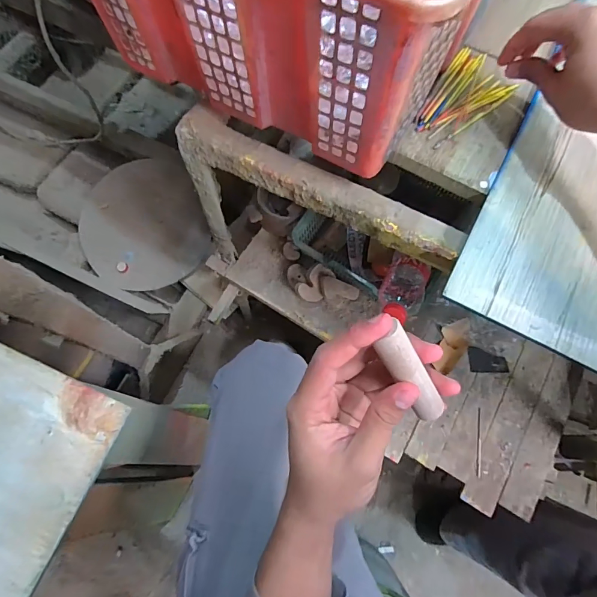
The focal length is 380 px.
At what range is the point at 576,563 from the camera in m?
0.51

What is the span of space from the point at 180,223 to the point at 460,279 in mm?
751

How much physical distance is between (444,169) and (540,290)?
5.57 inches

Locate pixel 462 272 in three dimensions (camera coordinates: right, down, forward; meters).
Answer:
(0.138, -0.022, 0.318)

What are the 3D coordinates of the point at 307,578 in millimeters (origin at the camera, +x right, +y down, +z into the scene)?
(6, 189, 256)

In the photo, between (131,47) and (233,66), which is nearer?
(233,66)

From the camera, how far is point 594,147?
14.36 inches

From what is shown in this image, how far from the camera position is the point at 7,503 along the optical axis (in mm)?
228

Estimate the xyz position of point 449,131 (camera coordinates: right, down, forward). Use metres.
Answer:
(0.149, -0.164, 0.374)

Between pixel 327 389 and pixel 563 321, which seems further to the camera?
pixel 563 321

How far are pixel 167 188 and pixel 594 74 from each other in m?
0.83

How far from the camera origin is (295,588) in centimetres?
25.4

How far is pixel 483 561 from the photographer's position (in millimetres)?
644

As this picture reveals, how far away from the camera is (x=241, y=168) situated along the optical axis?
404 mm

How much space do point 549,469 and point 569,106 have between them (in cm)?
53.5

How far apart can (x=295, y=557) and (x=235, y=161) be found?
35.5 centimetres

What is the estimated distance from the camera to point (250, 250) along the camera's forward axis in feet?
2.19

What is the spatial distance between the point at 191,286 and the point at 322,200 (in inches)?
23.61

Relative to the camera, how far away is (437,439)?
58.7 cm

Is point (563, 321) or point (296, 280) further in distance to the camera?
point (296, 280)

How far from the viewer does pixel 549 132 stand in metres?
0.37

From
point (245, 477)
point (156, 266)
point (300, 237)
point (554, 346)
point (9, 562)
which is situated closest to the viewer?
point (9, 562)

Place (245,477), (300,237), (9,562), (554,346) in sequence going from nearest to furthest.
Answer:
(9,562)
(554,346)
(245,477)
(300,237)
